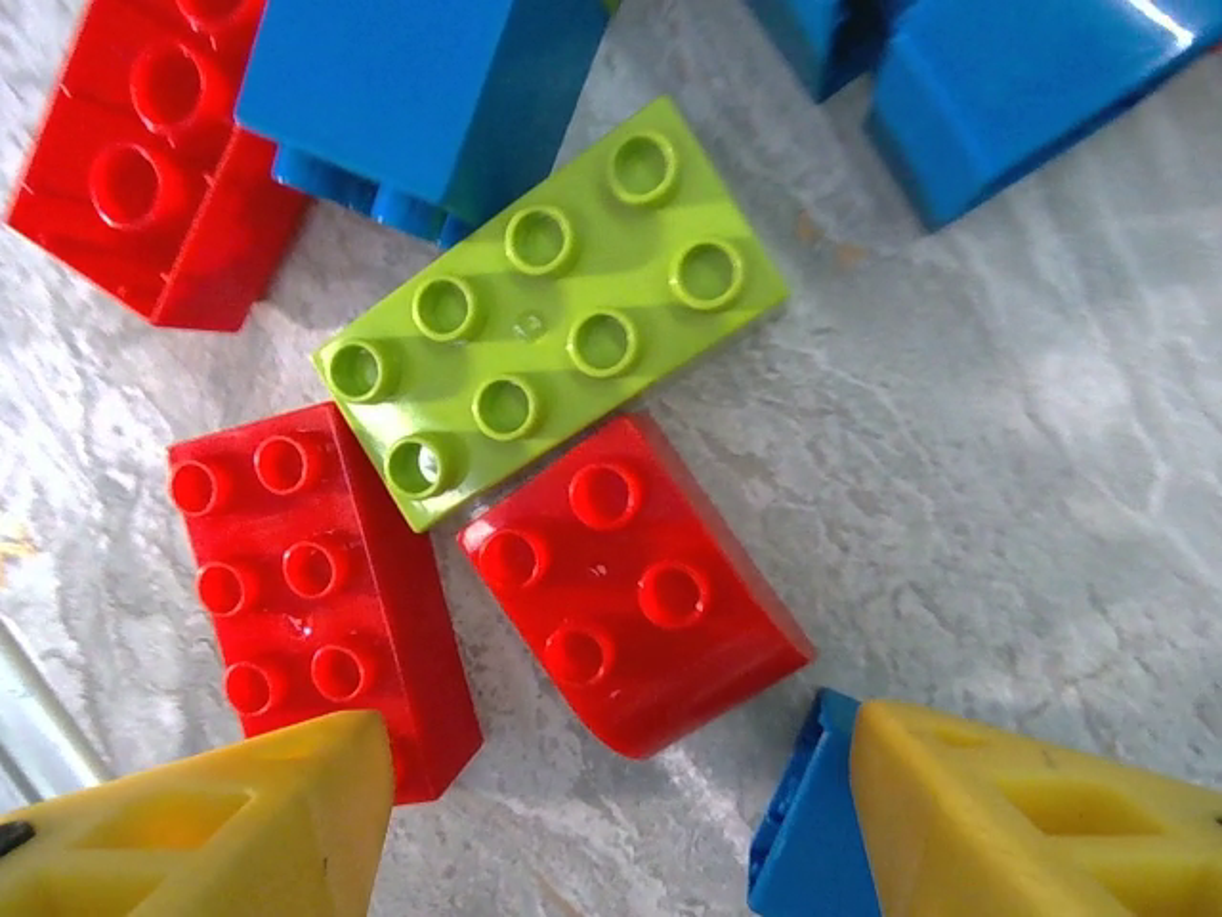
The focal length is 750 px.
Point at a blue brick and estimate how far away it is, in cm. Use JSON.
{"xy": [417, 113], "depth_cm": 9.1}
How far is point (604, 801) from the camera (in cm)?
12.9
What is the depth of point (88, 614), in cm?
14.7
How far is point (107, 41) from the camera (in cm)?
10.9
